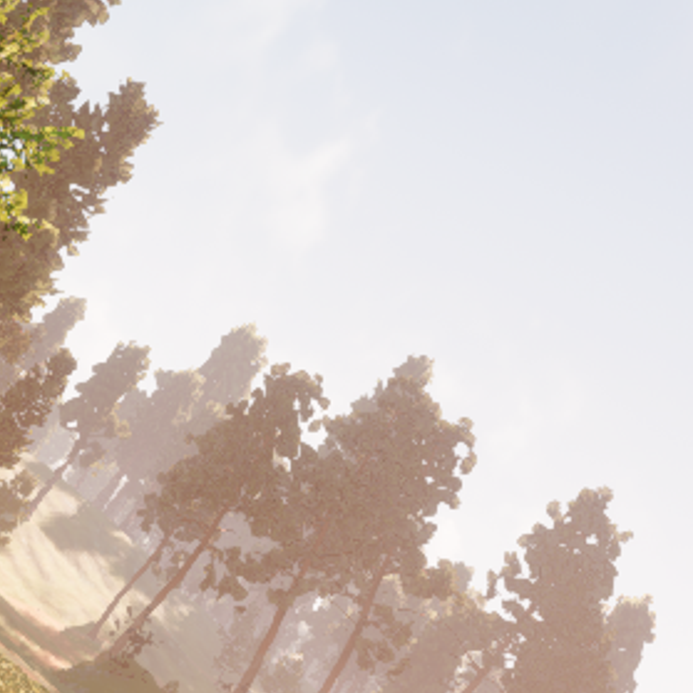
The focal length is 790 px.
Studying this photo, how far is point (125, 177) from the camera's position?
176 feet

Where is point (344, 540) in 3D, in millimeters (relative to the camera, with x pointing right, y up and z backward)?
(-717, -16304, -68427)

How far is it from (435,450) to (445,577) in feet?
42.5

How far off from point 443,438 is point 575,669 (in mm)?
23307

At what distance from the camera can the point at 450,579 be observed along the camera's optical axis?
230ft

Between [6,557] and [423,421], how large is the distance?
42.4m

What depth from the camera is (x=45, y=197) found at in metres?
49.6

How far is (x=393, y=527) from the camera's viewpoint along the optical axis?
71.1 m

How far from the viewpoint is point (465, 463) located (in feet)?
247

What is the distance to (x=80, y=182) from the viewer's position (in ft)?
168

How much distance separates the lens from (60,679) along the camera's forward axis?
1827 inches

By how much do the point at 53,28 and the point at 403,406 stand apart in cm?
4196

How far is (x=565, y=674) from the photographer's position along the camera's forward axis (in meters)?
78.0

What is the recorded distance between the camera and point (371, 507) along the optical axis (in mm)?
70052

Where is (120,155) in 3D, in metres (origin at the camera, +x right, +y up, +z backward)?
(-15.74, 13.26, -52.79)

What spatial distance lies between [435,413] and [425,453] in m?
4.08

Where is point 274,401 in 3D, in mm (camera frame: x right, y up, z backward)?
(-6446, -4547, -66926)

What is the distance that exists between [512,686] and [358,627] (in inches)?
818
